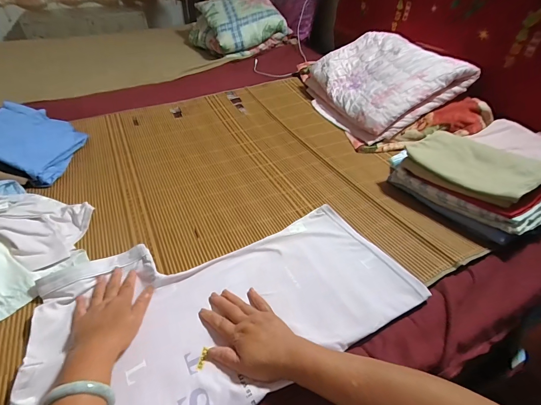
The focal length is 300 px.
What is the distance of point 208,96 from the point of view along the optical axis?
1156 millimetres

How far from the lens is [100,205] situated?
0.700 meters

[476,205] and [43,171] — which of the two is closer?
[476,205]

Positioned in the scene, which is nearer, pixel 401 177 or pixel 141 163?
pixel 401 177

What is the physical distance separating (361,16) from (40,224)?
139.4 centimetres

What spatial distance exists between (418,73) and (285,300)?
0.834m

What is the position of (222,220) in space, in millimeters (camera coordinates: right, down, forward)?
(-108, 40, 670)

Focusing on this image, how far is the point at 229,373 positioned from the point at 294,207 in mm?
394

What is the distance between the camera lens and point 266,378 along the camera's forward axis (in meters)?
0.404

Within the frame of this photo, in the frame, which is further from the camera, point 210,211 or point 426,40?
point 426,40

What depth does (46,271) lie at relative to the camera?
55.1 cm

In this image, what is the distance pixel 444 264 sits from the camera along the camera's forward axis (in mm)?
557

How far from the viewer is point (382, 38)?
3.629 feet

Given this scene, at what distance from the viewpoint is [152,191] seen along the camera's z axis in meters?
0.745

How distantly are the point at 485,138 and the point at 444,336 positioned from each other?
2.491ft

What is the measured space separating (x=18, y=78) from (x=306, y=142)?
4.164ft

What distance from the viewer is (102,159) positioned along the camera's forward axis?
847 millimetres

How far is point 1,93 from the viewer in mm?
1190

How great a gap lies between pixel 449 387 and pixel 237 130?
0.869 m

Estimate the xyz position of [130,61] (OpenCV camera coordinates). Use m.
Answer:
(-0.694, -0.701, 1.488)

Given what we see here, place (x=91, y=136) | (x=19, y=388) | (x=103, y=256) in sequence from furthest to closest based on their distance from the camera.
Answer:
(x=91, y=136) → (x=103, y=256) → (x=19, y=388)

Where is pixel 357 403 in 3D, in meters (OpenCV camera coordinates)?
(0.103, 0.237, 0.353)

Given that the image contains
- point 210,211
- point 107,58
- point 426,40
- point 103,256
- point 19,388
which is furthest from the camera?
point 107,58
